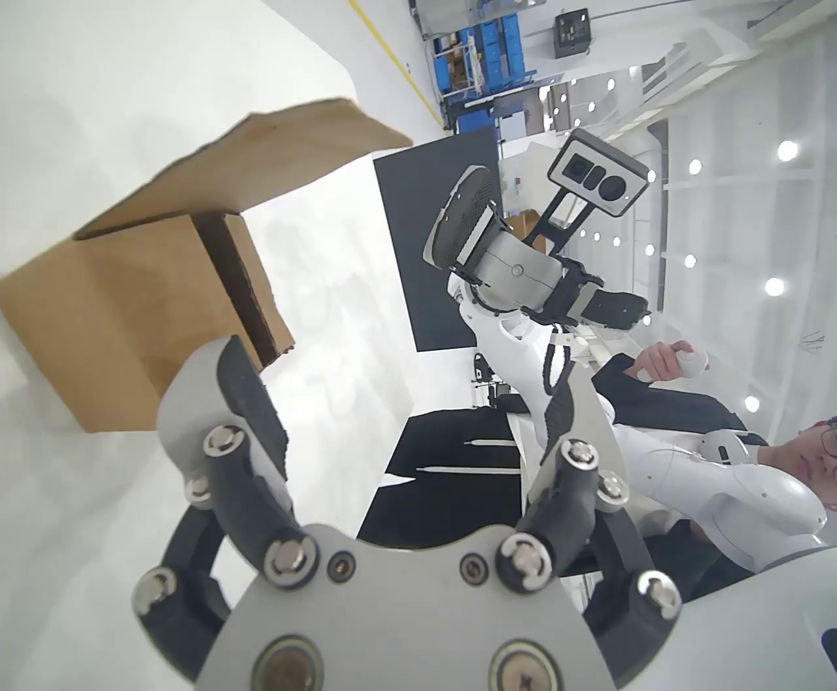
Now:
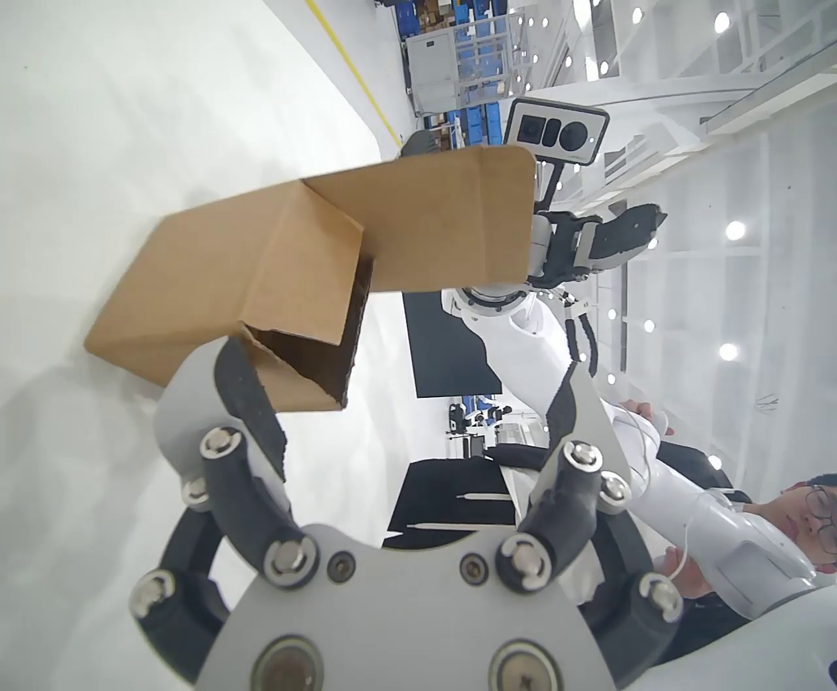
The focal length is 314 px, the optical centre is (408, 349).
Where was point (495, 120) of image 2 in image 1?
[514, 35]
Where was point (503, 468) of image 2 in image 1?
[510, 416]
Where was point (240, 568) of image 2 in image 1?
hidden
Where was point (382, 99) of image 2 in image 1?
[383, 24]
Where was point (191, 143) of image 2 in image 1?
[96, 118]
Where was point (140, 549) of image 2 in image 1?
[90, 516]
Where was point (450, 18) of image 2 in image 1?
out of view
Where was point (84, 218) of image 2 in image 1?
out of view
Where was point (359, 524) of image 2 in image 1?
[350, 478]
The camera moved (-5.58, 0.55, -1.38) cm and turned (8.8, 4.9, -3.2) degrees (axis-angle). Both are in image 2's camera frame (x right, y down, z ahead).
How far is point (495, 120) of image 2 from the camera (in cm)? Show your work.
In image 1: (514, 35)
Lens distortion: too large to triangulate
Depth by eye ~ 582.9 cm
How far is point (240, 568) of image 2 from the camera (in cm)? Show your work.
In image 1: hidden, so can't triangulate
Depth by eye ~ 17.9 cm
